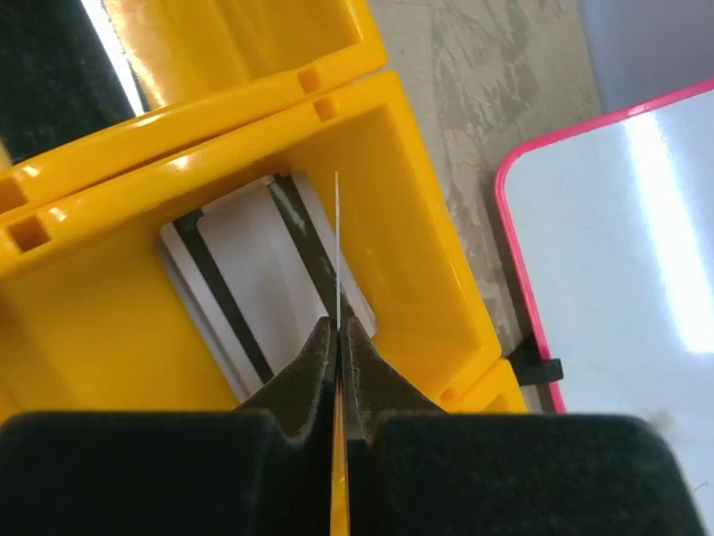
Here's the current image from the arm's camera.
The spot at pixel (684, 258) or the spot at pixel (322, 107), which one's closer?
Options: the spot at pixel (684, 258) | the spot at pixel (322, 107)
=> the spot at pixel (322, 107)
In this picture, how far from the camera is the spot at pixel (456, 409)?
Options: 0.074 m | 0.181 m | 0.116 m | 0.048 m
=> 0.181 m
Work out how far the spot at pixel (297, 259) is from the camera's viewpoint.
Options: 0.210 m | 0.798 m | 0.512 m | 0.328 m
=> 0.210 m
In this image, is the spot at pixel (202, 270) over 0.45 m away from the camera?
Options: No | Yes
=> No
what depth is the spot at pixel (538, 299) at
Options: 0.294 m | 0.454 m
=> 0.294 m
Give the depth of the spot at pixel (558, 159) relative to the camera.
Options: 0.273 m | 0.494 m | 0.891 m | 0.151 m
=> 0.273 m
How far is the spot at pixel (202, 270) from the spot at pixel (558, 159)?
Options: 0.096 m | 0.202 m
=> 0.202 m
